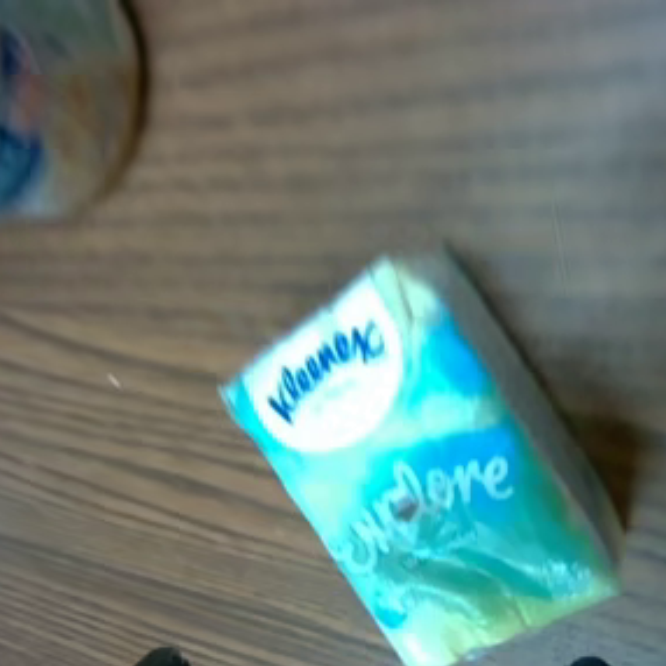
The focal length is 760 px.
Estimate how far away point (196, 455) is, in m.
0.197
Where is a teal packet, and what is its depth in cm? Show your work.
Pixel: (390, 404)
Opposite edges: (323, 310), (542, 626)
Apparent size = sqrt((542 - 323)^2 + (626 - 310)^2) = 384 px
True size ≈ 7.3 cm
Distance = focal length * true size / apparent size = 760 * 7.3 / 384 = 14.4 cm
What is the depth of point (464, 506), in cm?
14.0
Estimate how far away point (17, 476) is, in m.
0.226
